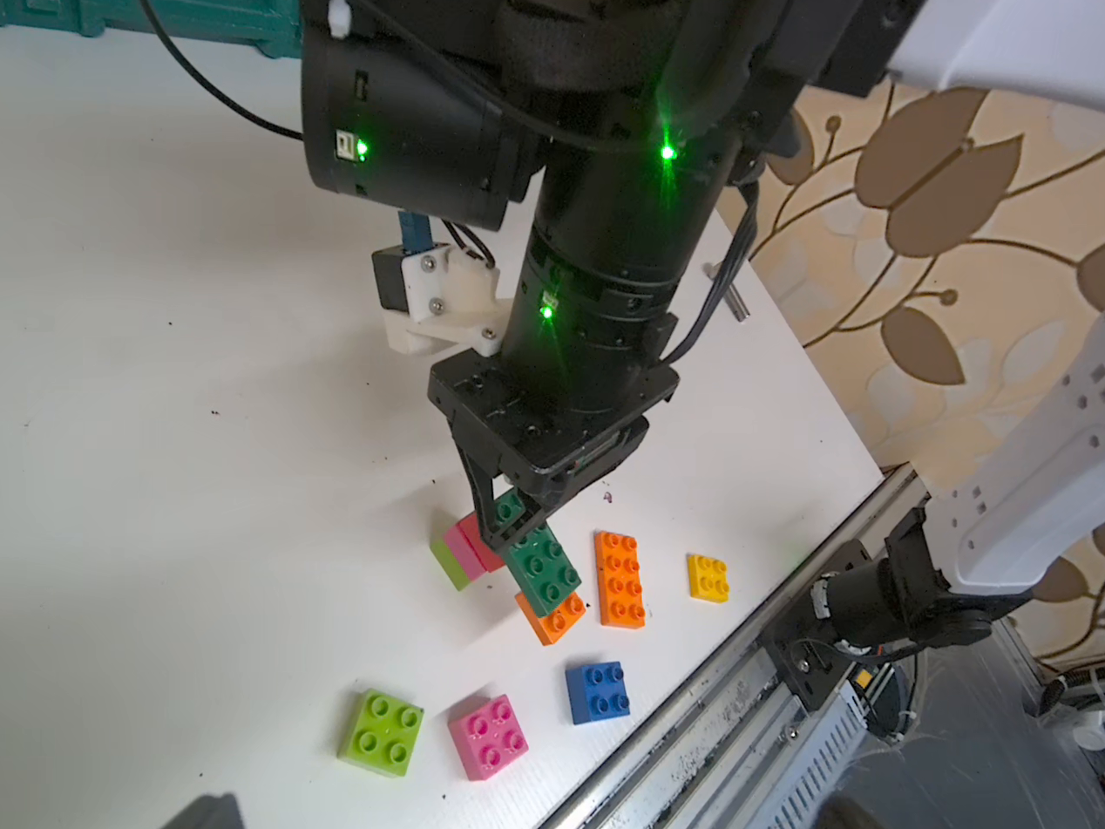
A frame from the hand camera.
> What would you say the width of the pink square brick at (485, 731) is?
It measures about 3.5 cm.
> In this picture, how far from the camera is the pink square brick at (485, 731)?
31.4 cm from the camera.
